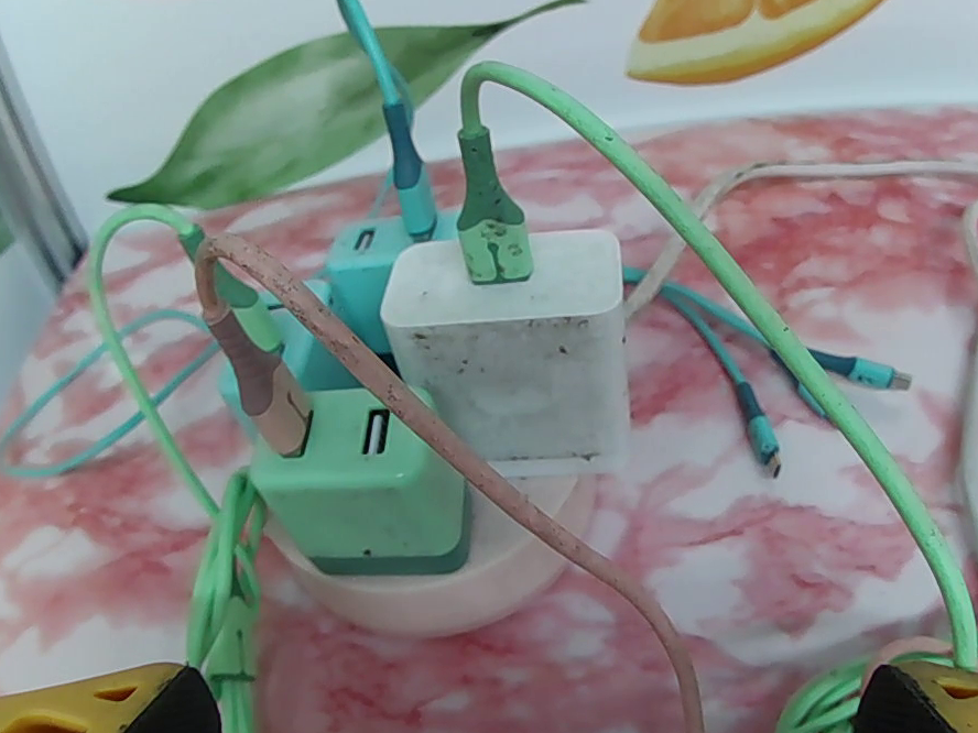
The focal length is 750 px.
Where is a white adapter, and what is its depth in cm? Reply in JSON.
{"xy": [520, 367], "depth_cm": 16.8}
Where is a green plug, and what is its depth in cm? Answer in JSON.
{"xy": [495, 244], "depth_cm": 16.1}
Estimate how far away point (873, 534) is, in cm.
19.6
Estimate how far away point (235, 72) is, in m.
0.38
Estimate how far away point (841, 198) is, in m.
0.32
